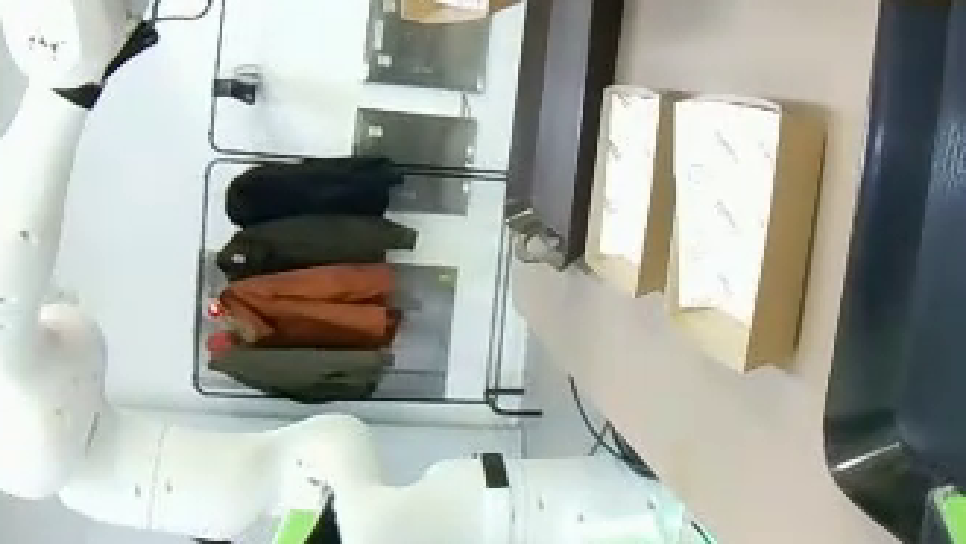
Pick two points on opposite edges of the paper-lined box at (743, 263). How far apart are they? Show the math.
Real size ≈ 15.5 cm
Edge pixels: (740, 370), (750, 101)
Size in the image = √((750 - 740)² + (370 - 101)²) = 269 px
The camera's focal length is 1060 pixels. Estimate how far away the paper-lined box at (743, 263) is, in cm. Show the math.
Depth = focal length × real size / size in the image = 1060 × 15.5 / 269 = 61.1 cm
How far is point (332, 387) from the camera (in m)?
4.287
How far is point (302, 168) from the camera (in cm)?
411.8
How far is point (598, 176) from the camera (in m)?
0.854
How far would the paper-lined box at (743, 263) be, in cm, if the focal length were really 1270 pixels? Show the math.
Depth = focal length × real size / size in the image = 1270 × 15.5 / 269 = 73.2 cm
